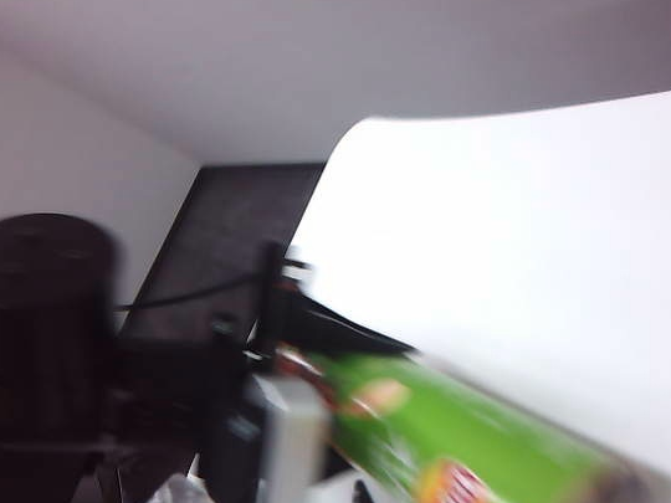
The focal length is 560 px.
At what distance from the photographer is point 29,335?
8.91 inches

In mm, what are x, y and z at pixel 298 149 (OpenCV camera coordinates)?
(-129, -359, 2011)

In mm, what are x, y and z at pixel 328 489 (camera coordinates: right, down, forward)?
(-5, 177, 416)

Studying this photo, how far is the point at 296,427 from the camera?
0.681 feet

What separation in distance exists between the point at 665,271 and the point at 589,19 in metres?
0.646

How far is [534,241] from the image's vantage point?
367 millimetres

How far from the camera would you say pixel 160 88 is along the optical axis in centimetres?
193.5

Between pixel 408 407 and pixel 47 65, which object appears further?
pixel 47 65

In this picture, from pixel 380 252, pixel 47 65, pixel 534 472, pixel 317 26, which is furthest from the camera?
pixel 47 65

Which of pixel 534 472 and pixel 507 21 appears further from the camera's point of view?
pixel 507 21

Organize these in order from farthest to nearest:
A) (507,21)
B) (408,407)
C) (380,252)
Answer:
(507,21) → (380,252) → (408,407)

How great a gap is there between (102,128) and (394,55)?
5.770 ft

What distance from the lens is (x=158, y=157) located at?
2.664 meters

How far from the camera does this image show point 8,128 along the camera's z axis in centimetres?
227.4

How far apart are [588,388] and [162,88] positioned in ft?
6.208

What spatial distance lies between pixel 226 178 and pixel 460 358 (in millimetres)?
2495

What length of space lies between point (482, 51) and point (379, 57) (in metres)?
0.246

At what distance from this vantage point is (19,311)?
21.9 centimetres

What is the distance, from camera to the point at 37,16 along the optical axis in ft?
5.758

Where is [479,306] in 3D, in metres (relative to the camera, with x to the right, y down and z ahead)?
(0.098, 0.037, 0.381)

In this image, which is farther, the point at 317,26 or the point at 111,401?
the point at 317,26

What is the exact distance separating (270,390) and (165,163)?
2629 mm

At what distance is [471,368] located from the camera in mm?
361
